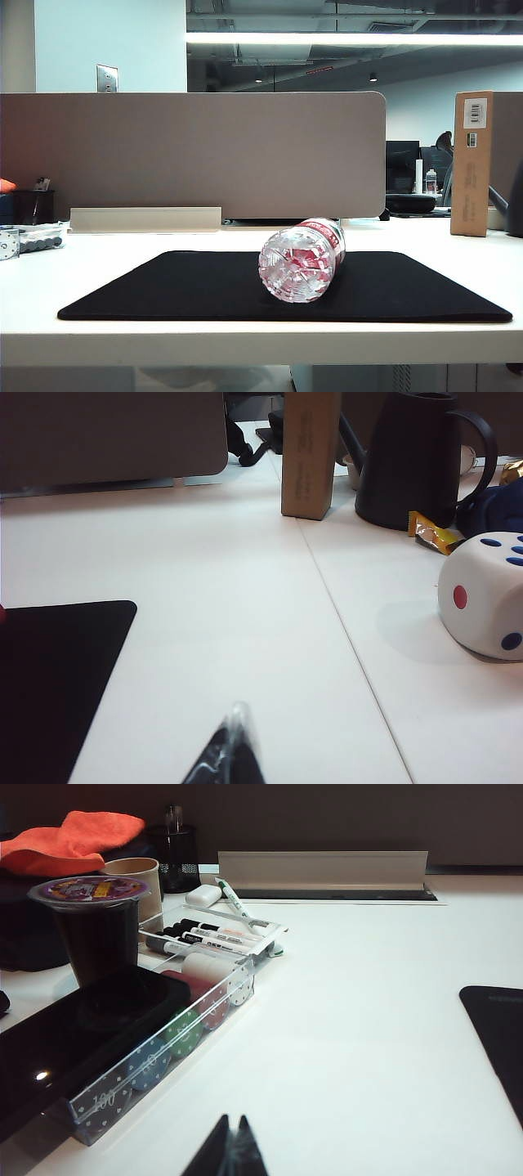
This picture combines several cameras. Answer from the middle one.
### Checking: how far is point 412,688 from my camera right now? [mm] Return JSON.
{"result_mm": 285}

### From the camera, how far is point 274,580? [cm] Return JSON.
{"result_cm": 42.6}

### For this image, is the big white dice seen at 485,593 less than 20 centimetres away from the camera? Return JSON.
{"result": false}

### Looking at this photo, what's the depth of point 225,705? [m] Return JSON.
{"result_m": 0.277}

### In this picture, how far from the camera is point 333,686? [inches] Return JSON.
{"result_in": 11.4}

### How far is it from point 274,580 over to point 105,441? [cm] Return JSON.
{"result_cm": 45.9}

